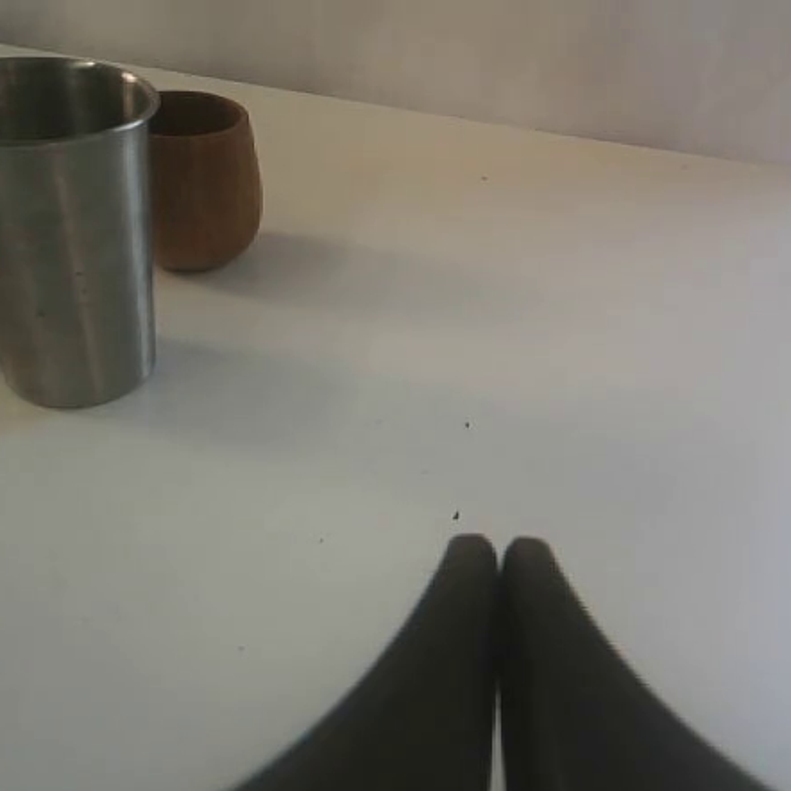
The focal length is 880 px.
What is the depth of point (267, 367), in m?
0.399
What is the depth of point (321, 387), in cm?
39.2
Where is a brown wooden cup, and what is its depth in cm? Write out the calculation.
Position in the image: (203, 156)
Edge pixels: (206, 93), (206, 269)
Span in the image = 269 - 93 = 176 px
Physical span ≈ 9.1 cm
Depth = focal length · physical span / span in the image = 880 · 9.1 / 176 = 45.5 cm
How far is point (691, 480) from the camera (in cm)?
37.1
